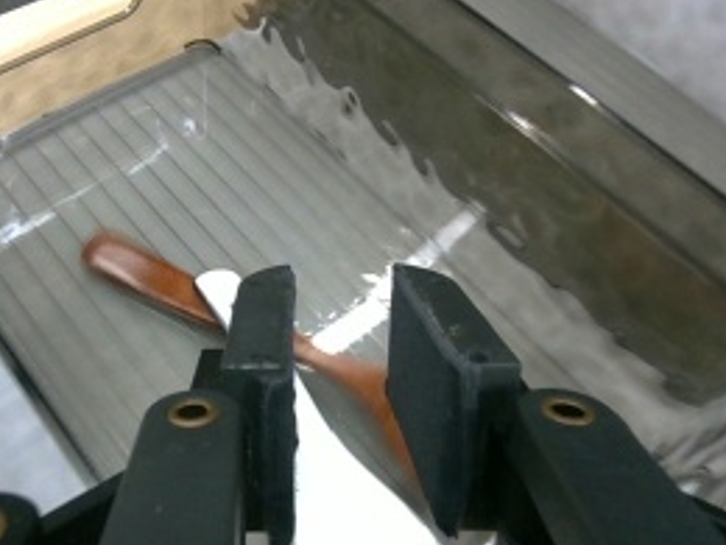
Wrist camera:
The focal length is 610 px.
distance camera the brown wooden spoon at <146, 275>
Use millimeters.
roughly 211 mm
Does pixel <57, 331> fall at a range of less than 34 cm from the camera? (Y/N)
Y
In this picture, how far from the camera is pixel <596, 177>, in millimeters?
roughly 196 mm
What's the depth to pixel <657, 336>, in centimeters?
roughly 20.0 cm
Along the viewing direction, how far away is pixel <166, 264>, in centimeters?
roughly 21.6 cm
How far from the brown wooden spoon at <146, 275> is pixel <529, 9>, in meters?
roughly 0.261 m
